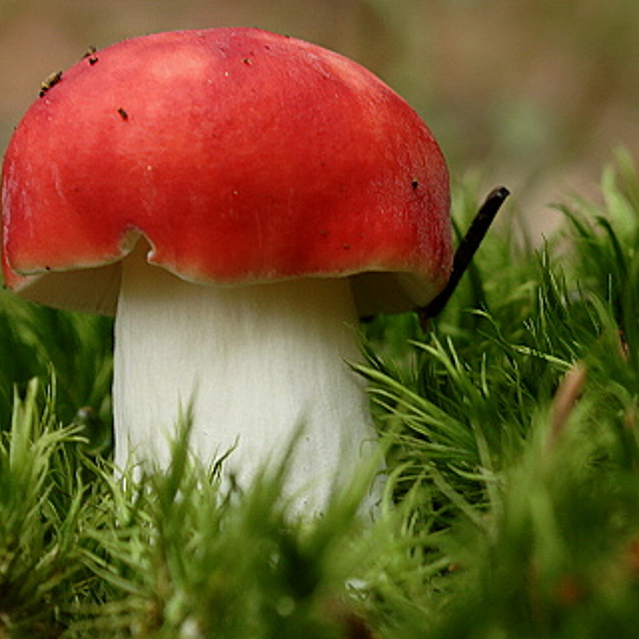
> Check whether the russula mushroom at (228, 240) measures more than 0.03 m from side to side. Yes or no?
Yes
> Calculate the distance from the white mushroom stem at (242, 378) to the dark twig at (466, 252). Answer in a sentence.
The vector from the white mushroom stem at (242, 378) to the dark twig at (466, 252) has a length of 0.037 m.
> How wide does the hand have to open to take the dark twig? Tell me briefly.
Measured across, the dark twig comes to 0.002 m.
